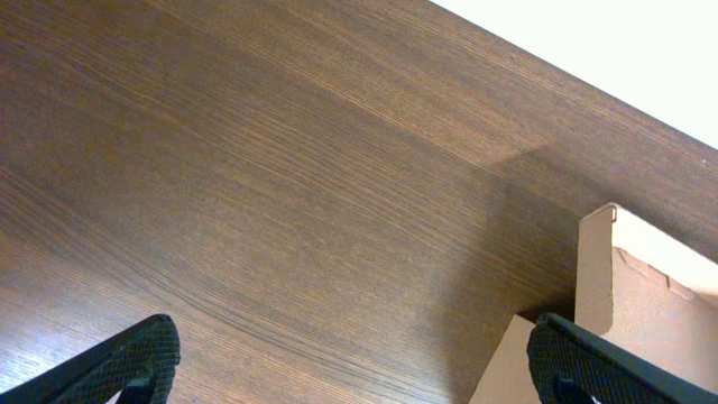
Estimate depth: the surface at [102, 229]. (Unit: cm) around 36.9 cm
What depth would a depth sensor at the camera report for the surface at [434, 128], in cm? around 40.4 cm
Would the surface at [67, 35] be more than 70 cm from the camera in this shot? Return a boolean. false
